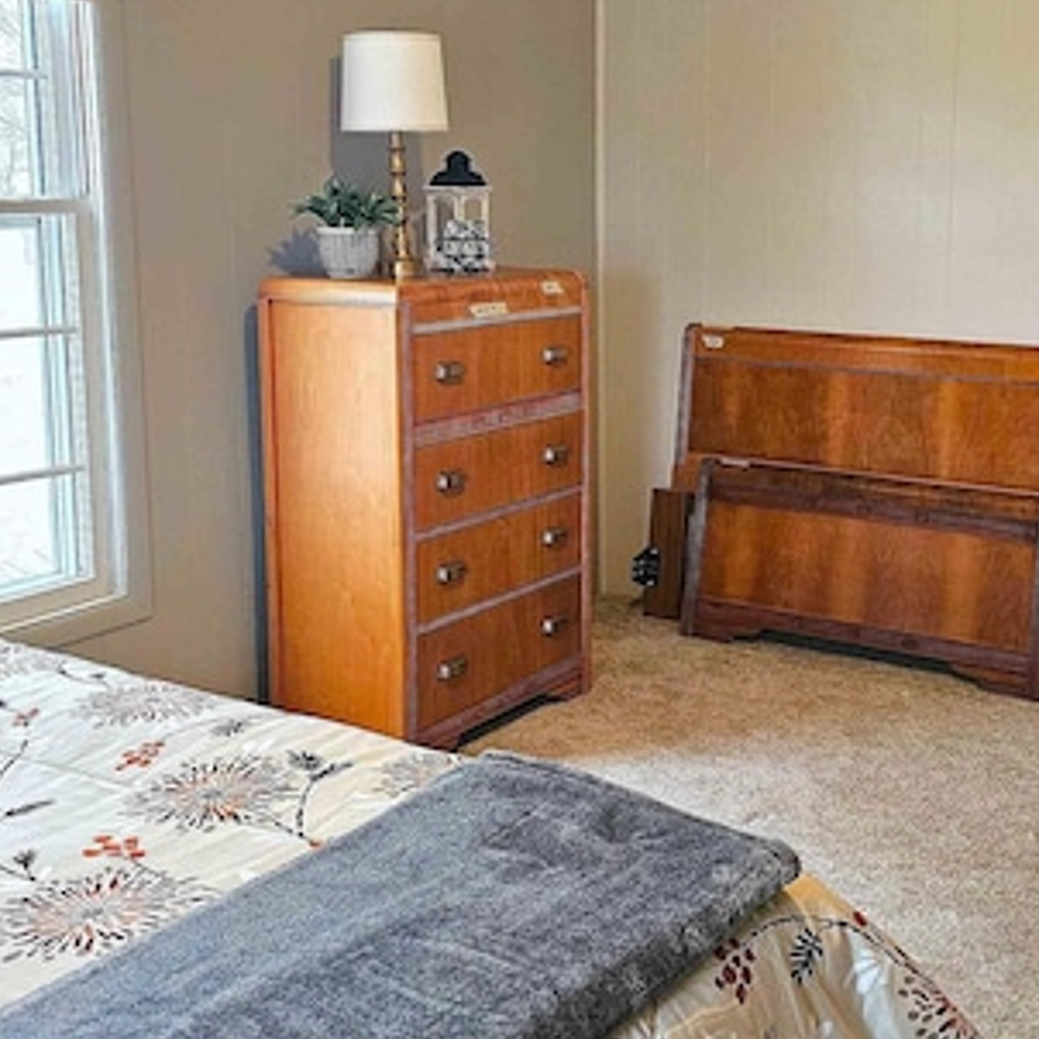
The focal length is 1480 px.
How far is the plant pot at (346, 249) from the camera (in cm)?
354.9
